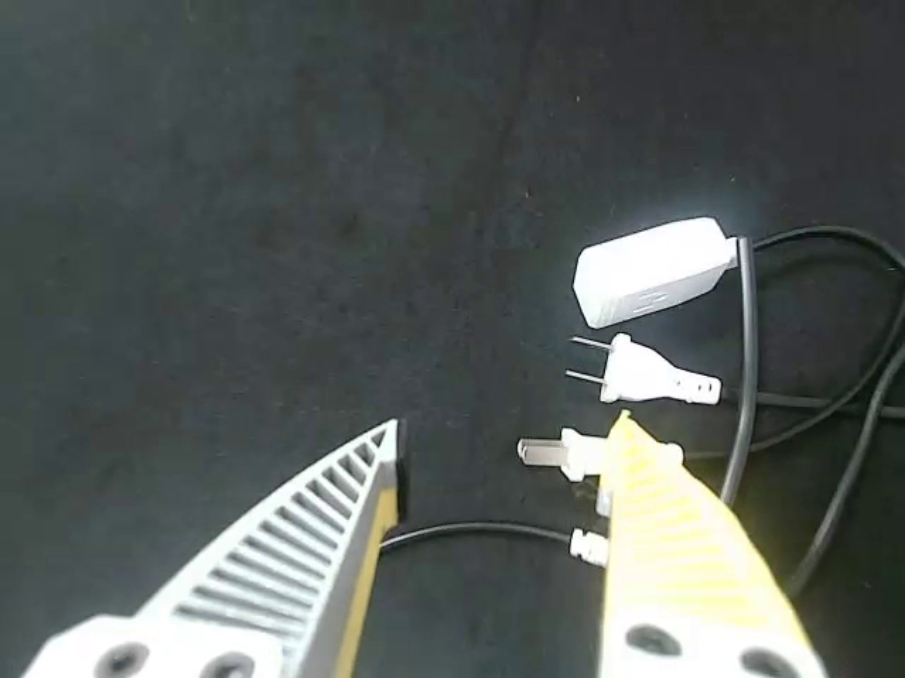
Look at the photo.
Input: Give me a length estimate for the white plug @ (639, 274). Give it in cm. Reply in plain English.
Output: I'd say 5.6 centimetres.
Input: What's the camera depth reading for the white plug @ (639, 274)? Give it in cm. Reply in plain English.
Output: Its depth is about 21.6 centimetres.
